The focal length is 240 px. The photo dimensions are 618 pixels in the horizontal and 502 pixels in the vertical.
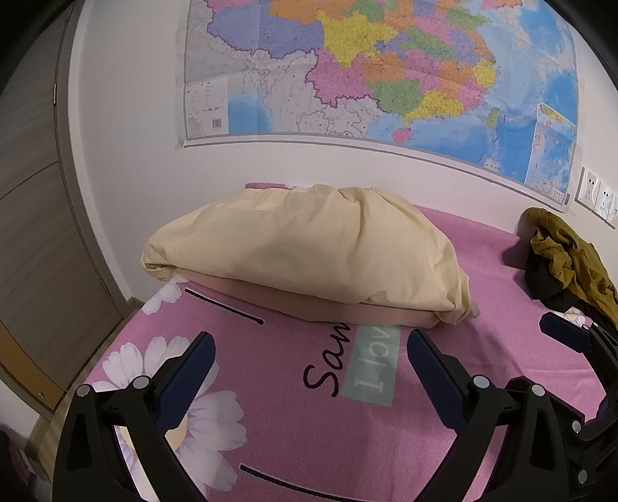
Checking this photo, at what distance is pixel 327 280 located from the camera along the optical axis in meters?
0.222

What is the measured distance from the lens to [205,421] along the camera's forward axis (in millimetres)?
150

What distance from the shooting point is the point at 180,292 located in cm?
27.1

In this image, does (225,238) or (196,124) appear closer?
(225,238)

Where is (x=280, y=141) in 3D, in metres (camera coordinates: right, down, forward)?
(-0.058, -0.253, 0.434)

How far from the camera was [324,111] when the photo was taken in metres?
0.374

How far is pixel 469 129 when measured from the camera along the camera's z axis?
11.97 inches

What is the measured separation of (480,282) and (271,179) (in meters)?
0.458

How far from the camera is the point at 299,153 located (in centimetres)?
43.9

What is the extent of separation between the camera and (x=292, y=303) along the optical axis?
0.251 meters

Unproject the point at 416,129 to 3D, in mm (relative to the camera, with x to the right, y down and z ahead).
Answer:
(195, -246, 344)

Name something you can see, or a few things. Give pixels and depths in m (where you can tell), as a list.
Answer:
- wall map (386, 69): 0.293 m
- cream pillow (309, 247): 0.243 m
- pink bedsheet (501, 363)

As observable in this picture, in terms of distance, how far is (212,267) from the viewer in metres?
0.261

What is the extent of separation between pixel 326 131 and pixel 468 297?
1.221 feet

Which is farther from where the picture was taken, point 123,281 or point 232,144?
point 123,281

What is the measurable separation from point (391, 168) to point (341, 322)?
0.315m

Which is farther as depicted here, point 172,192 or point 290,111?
point 172,192

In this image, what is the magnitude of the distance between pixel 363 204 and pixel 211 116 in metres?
0.420
